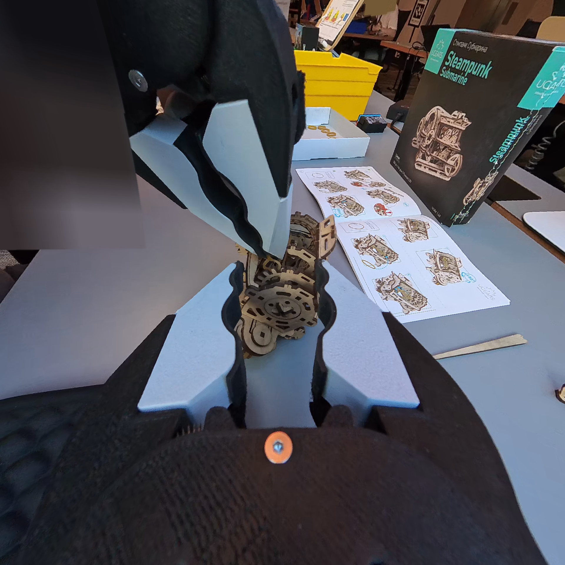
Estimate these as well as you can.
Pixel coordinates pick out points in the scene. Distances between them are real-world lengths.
the spot at pixel [104, 347] distance from the spot at pixel [218, 156] = 17.0 cm
depth of the spot at pixel [560, 519] = 13.3 cm
camera range to the spot at pixel [203, 367] = 7.2 cm
distance between the spot at pixel [271, 99] and the spot at pixel [560, 519] = 25.6 cm
nearest to cam (the spot at pixel [218, 156]|the spot at pixel [104, 347]) = the spot at pixel [218, 156]
